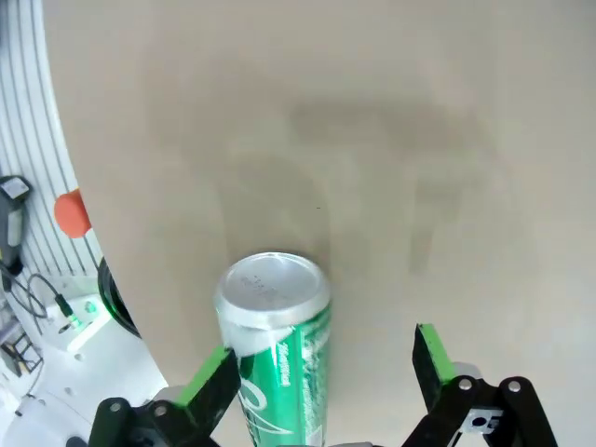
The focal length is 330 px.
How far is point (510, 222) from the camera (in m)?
0.138
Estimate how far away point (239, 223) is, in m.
0.165
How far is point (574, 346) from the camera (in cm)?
15.9
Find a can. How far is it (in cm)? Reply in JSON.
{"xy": [280, 336], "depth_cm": 13.2}
